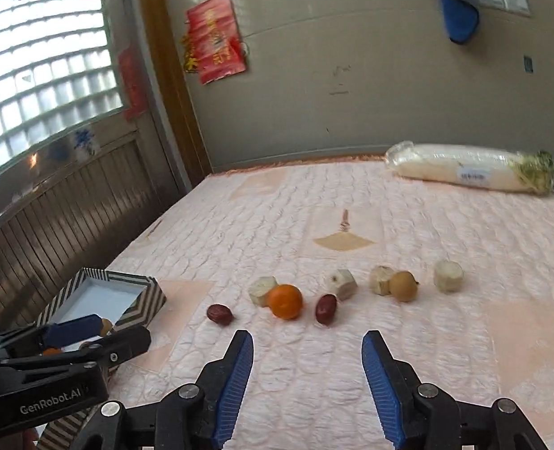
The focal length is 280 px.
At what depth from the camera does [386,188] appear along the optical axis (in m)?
0.44

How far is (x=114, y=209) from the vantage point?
0.62 metres

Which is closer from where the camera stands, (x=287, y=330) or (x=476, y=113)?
(x=287, y=330)

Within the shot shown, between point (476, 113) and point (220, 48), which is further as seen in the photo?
point (220, 48)

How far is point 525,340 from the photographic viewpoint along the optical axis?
141 millimetres

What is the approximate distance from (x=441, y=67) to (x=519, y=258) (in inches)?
22.48

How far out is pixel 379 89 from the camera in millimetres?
633

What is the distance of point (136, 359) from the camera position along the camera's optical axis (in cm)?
23.7

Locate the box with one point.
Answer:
(140,299)

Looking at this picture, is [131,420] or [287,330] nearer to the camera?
[131,420]

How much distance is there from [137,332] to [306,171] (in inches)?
19.55

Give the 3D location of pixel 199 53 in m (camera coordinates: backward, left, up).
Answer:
(-0.724, 0.251, 0.547)

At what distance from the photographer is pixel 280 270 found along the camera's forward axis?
31.3 cm

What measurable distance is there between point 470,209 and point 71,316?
63.5cm

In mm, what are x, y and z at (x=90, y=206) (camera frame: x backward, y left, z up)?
(-554, 447, 62)

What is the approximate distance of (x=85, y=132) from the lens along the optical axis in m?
0.52

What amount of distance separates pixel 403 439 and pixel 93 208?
2.320 ft

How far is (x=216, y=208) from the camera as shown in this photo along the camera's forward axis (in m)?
0.54
